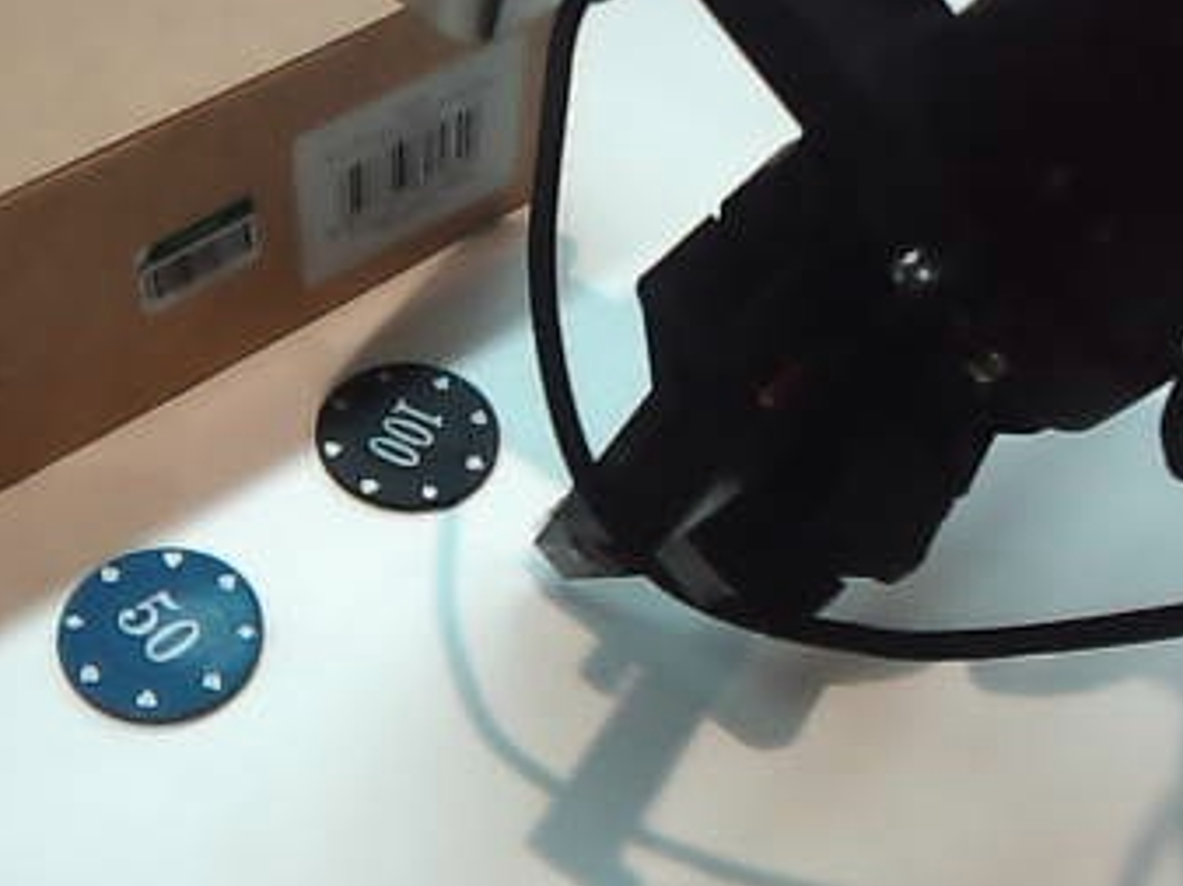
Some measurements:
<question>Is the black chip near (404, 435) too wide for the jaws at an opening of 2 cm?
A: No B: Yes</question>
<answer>B</answer>
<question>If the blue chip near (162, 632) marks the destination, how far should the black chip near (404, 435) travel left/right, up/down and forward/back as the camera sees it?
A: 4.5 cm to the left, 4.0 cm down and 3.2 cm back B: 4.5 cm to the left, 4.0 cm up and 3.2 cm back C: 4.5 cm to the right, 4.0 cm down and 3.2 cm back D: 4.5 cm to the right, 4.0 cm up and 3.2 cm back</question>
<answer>A</answer>
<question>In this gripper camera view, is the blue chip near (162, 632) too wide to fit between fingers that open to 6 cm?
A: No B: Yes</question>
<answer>A</answer>
